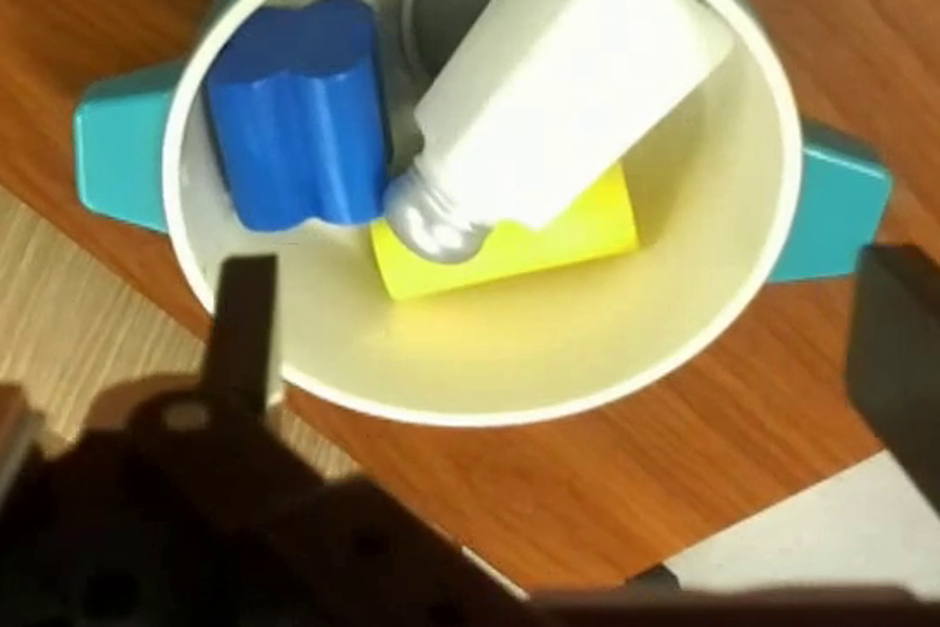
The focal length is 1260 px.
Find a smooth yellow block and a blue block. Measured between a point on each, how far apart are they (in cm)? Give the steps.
Smooth yellow block: pixel (593, 233), depth ≈ 29.2 cm
Blue block: pixel (293, 78), depth ≈ 26.8 cm
Gap across the image ≈ 7.6 cm
Depth gap = 29.2 - 26.8 = 2.4 cm
Straight-line distance = √(gap across the image² + depth gap²) = √(7.6² + 2.4²) = 8.0 cm
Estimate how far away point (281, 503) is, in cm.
9.9
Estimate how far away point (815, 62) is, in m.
0.299
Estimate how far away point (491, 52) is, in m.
0.262
